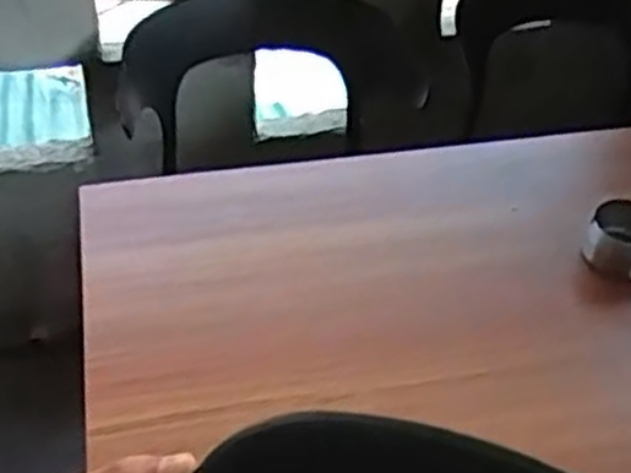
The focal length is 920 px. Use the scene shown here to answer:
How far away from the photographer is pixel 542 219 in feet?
3.543

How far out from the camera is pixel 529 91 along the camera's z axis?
1.848m

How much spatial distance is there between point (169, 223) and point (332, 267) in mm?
201

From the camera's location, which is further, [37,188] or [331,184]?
[37,188]

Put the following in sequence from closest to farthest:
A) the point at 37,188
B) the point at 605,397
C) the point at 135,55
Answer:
the point at 605,397 < the point at 135,55 < the point at 37,188

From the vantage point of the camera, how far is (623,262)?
1.026m

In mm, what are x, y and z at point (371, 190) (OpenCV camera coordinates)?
(68, -56, 1106)

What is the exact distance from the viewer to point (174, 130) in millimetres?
1717

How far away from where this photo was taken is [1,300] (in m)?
1.872

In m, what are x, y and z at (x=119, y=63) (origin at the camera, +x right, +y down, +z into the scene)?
(-0.346, -0.306, 1.620)

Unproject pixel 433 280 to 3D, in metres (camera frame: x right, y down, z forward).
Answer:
(0.129, 0.047, 1.002)

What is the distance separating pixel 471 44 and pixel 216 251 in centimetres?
94.0

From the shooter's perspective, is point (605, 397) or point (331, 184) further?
point (331, 184)

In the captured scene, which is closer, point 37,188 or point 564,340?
point 564,340

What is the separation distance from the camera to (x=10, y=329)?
1.922 metres

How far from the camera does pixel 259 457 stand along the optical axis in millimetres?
327

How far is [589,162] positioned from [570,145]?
0.045 metres

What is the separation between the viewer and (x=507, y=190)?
1110mm

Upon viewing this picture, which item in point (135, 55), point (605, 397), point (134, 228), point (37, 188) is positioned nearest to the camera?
point (605, 397)

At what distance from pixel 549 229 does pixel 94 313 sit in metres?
0.522

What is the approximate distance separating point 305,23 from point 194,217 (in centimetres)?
67.9

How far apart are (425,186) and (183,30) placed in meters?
0.633

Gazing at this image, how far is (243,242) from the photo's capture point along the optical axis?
3.441 feet
